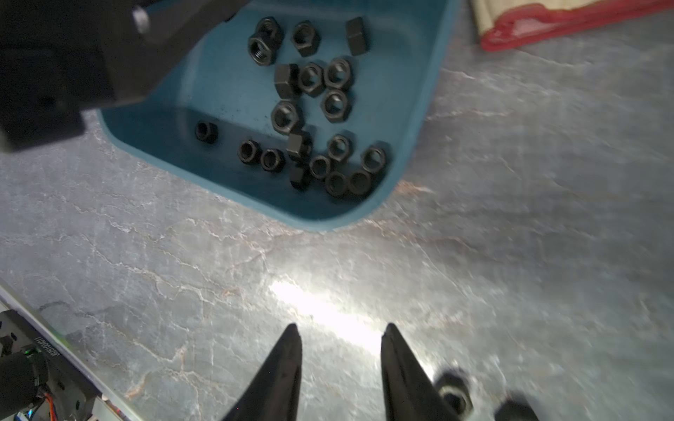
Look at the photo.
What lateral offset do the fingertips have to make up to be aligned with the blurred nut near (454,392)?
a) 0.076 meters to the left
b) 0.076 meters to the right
b
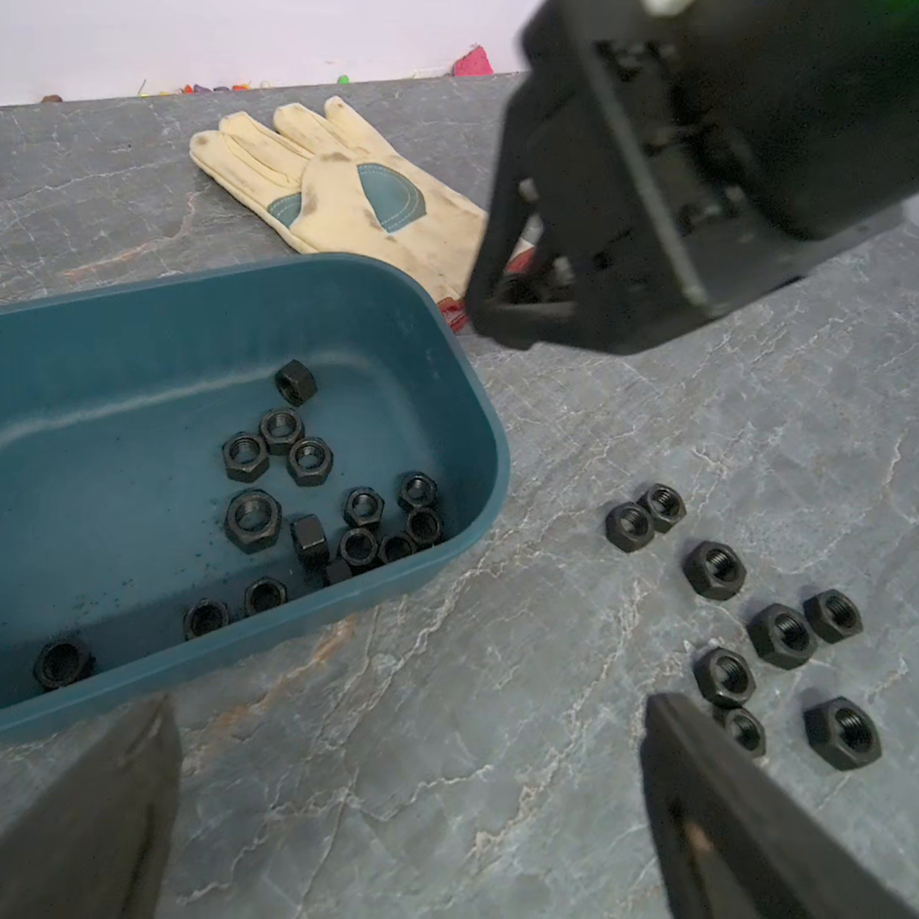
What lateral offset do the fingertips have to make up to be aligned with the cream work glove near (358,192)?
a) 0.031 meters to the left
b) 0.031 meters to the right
a
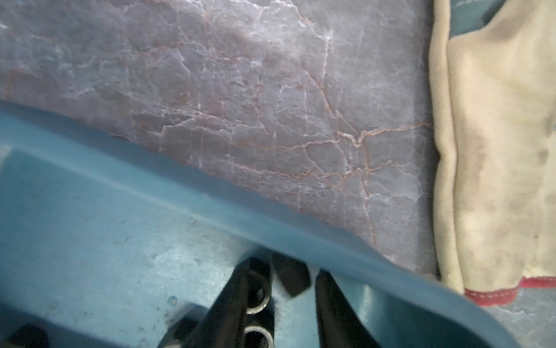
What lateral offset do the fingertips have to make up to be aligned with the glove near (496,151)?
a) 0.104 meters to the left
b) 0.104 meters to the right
b
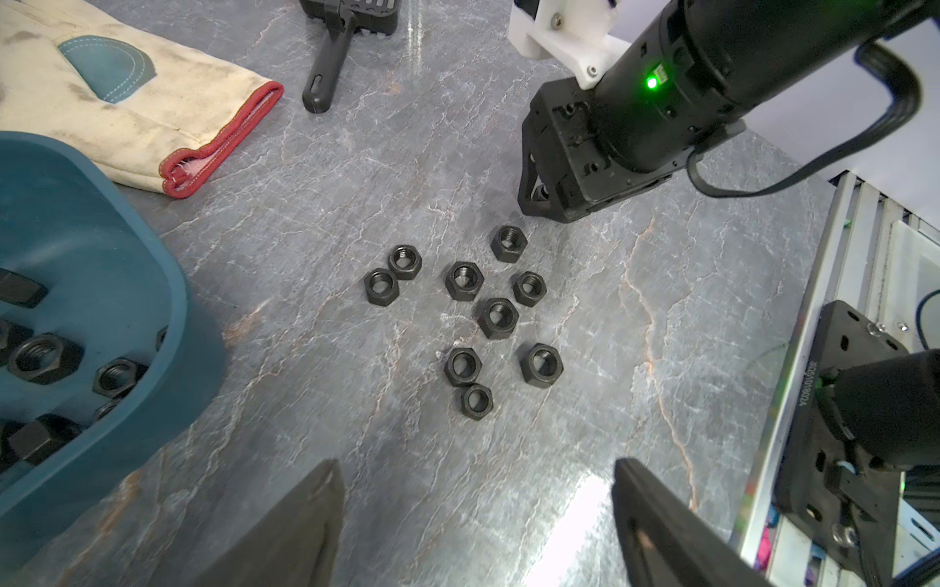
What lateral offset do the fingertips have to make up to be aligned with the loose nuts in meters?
0.017 meters to the right
